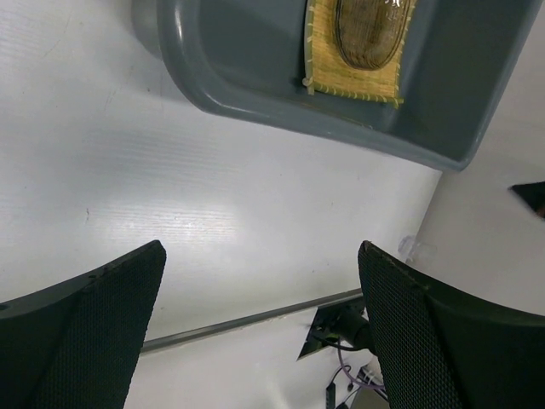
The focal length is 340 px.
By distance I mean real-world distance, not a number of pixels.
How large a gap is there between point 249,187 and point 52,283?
233 mm

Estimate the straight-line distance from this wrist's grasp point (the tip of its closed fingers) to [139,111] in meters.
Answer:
0.218

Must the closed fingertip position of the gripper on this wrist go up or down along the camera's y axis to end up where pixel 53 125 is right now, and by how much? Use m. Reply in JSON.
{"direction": "up", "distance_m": 0.082}

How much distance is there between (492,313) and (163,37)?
17.5 centimetres

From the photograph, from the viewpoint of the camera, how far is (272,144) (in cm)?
42.5

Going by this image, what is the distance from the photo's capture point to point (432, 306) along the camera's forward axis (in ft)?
0.257

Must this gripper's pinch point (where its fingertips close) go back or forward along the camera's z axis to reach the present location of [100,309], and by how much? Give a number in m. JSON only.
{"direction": "back", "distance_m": 0.056}

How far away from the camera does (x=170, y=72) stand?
17.4 centimetres

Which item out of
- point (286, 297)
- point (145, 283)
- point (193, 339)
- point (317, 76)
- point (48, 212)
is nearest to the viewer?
point (145, 283)

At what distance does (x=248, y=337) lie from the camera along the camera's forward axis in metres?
0.535

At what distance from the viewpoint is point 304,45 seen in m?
0.384

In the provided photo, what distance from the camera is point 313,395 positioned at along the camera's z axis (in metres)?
0.810

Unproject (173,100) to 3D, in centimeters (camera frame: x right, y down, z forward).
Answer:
(-9.5, -10.3, 31.9)

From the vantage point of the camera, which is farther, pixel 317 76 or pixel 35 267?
pixel 317 76

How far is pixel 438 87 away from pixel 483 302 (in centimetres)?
53.9

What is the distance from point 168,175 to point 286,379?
0.530 metres

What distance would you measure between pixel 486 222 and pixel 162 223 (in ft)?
2.490

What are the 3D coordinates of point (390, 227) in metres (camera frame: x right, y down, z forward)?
(0.265, 0.044, 0.751)

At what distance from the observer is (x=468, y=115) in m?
0.501

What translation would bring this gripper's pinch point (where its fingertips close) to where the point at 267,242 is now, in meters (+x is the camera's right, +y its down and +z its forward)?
(-0.001, 0.034, 0.341)

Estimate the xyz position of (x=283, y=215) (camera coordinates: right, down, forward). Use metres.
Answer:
(0.017, 0.011, 0.491)

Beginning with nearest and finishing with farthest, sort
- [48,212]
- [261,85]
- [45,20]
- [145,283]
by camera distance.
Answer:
1. [145,283]
2. [45,20]
3. [48,212]
4. [261,85]

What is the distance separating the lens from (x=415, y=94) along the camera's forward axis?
1.804 ft

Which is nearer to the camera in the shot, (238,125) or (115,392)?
(115,392)

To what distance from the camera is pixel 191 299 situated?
1.415 ft

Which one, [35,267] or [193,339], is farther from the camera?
[193,339]

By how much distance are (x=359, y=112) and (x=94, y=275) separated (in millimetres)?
473
